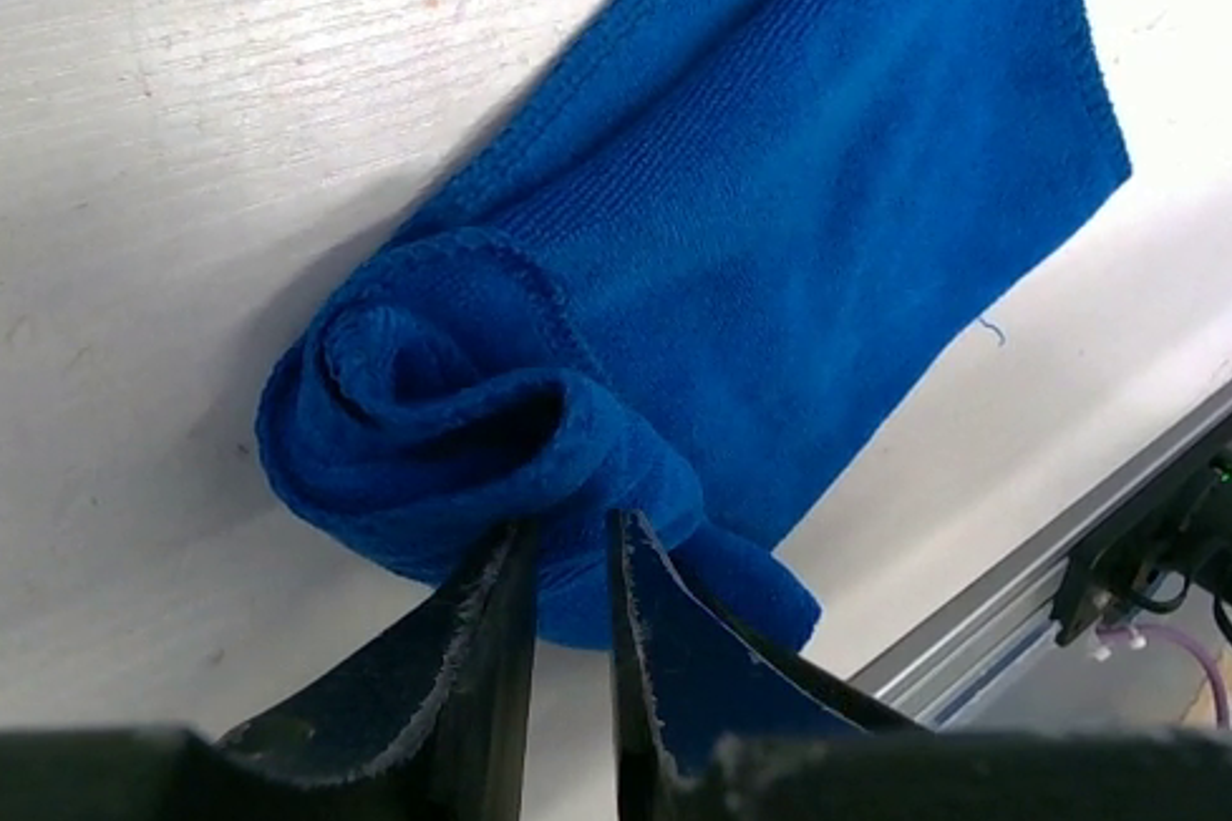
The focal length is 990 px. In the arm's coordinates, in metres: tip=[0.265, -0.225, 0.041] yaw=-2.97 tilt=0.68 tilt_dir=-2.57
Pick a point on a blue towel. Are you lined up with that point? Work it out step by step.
Blue towel: pixel (822, 132)
Where the gripper would land if lowered vertically: (562, 506)
Offset right in the picture ≈ 0.072 m
Offset up in the picture ≈ 0.037 m
Picture right, in the arm's axes = (cos(yaw), sin(yaw)) = (cos(-2.97), sin(-2.97)) = (-0.985, -0.171)
Picture up, in the arm's axes = (-sin(yaw), cos(yaw)) = (0.171, -0.985)
Move = offset right × picture right + offset up × picture up = 0.072 × (-0.985, -0.171) + 0.037 × (0.171, -0.985) = (-0.065, -0.049) m
Goal = tip + move = (0.265, -0.225) + (-0.065, -0.049) = (0.200, -0.274) m
Distance to move = √((-0.065)² + (-0.049)²) = 0.081 m
Lined up (within 0.02 m)? 0.081 ≥ 0.02, so no
